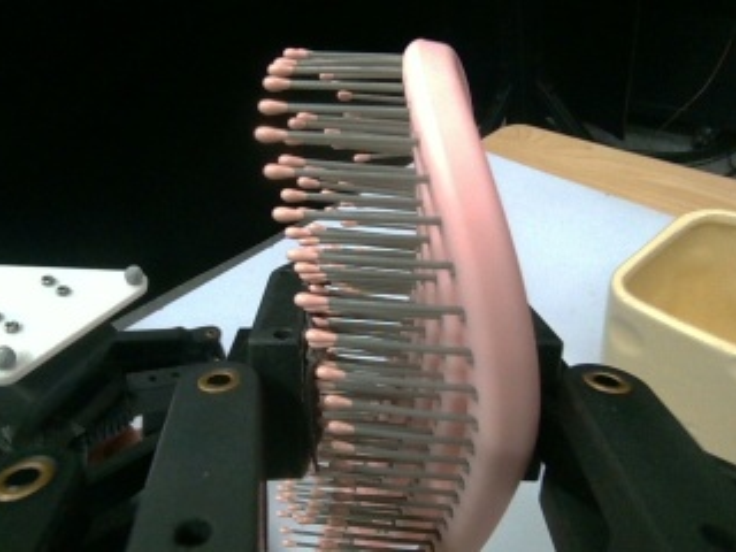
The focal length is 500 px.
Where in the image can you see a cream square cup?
(721, 334)

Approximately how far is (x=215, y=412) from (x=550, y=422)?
0.160 feet

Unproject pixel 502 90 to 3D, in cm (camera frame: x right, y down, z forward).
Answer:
(39.1, -54.2, 149.1)

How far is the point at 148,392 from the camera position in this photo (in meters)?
0.212

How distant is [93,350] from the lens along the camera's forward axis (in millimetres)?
203

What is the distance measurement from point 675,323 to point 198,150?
3.787 feet

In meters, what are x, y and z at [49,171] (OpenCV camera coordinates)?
(-0.674, -0.222, 1.006)

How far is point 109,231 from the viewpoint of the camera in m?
1.150

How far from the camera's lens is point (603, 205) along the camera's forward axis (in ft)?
1.447

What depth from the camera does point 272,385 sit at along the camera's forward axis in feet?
0.251

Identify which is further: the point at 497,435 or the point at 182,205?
the point at 182,205

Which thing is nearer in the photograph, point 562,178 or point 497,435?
point 497,435

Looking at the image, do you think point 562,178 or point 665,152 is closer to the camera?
point 562,178

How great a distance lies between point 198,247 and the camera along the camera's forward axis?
4.303 ft

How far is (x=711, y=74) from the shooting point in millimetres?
1370

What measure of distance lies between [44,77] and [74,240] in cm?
36.3

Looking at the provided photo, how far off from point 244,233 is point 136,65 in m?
0.511

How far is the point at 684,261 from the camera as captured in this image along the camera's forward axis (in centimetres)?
26.2
